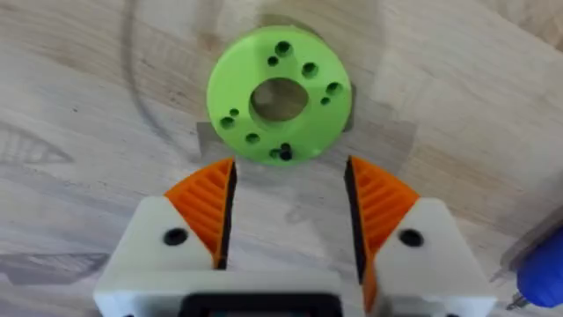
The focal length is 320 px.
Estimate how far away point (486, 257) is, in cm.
30.7
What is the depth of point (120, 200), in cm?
25.8
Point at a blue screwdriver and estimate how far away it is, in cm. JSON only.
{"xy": [540, 269], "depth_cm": 27.6}
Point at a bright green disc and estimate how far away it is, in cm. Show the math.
Location: (280, 52)
Opposite edges: (228, 144), (330, 49)
Size in the image = sqrt((330 - 228)**2 + (144 - 49)**2) = 139 px
Real size ~ 8.6 cm
Depth = focal length * real size / size in the image = 320 * 8.6 / 139 = 19.8 cm
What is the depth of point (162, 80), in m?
0.207
